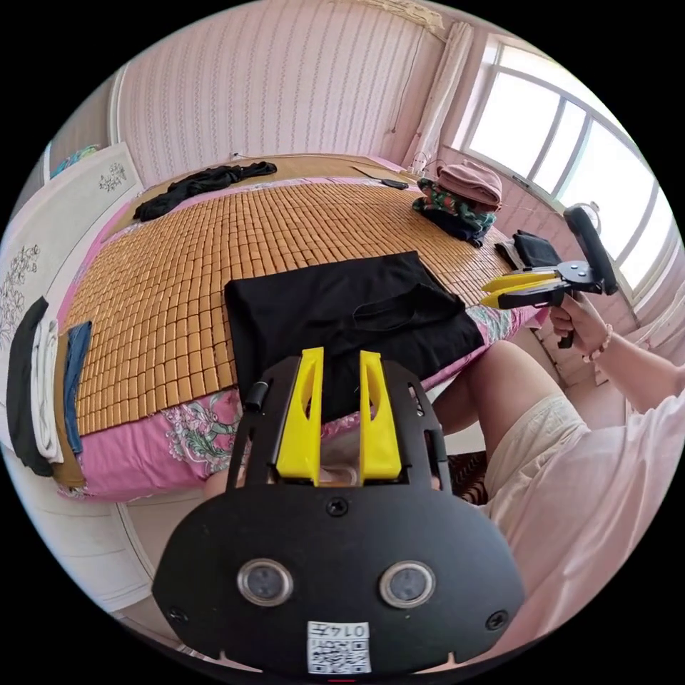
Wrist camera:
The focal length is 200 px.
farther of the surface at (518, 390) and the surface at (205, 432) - The surface at (518, 390).
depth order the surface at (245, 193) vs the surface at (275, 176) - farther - The surface at (275, 176).
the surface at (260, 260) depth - 23 inches.
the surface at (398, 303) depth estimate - 22 inches.
